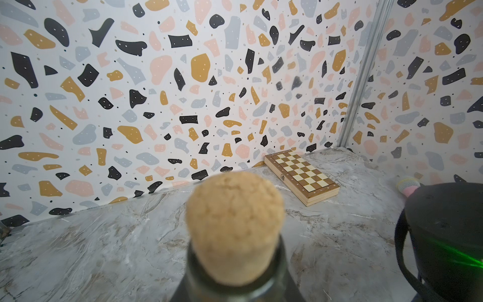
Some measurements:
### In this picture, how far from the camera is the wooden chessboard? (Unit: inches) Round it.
20 inches.

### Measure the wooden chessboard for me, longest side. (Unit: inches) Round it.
10 inches.

